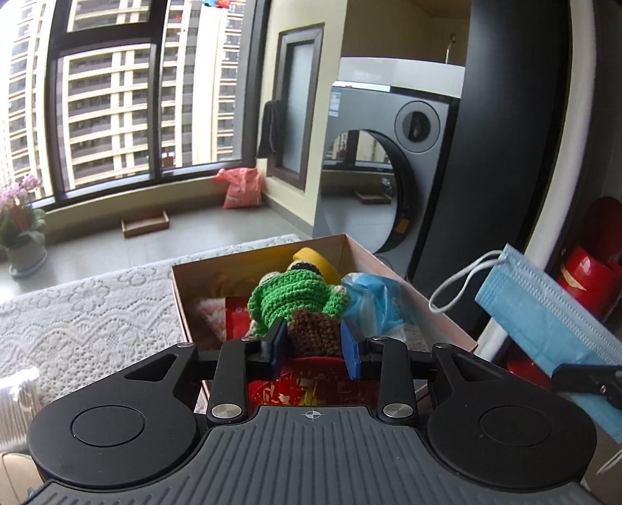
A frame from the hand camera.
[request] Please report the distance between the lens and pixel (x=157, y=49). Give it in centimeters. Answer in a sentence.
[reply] The range from the camera to pixel (x=157, y=49) is 120.4 cm.
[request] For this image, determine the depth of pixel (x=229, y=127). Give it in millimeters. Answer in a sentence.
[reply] From the viewpoint of this photo, pixel (x=229, y=127) is 1824 mm away.
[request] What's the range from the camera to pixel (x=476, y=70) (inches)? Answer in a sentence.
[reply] In this image, the depth of pixel (x=476, y=70) is roughly 26.0 in.
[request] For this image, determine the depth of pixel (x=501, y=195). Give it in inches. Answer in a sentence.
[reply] Pixel (x=501, y=195) is at a depth of 29.3 in.
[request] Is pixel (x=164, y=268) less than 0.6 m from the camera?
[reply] yes
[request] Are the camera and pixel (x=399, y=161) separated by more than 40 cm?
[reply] yes
